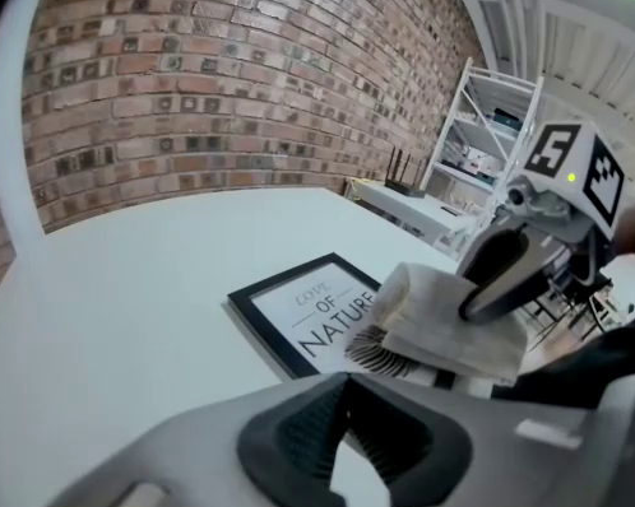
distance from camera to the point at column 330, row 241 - 32.6 centimetres
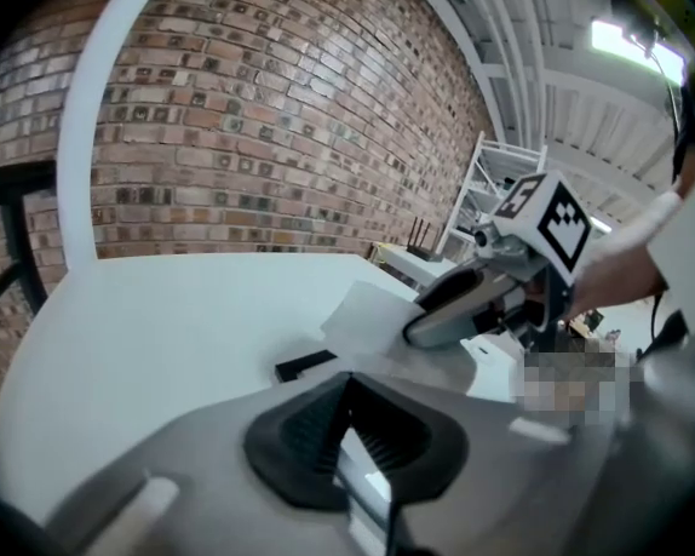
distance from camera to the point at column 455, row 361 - 15.2 centimetres
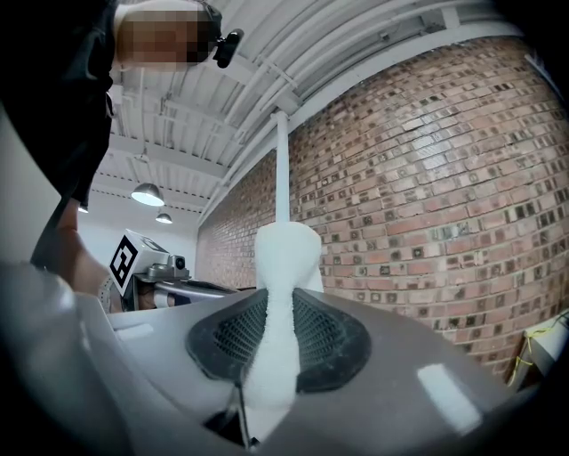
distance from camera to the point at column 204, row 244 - 316.9 centimetres
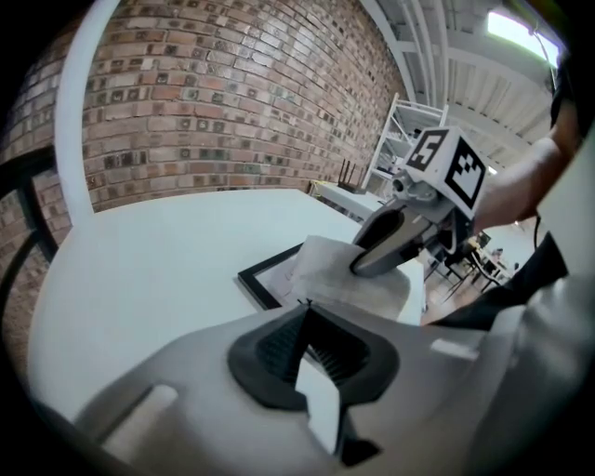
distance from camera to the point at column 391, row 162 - 173.4 centimetres
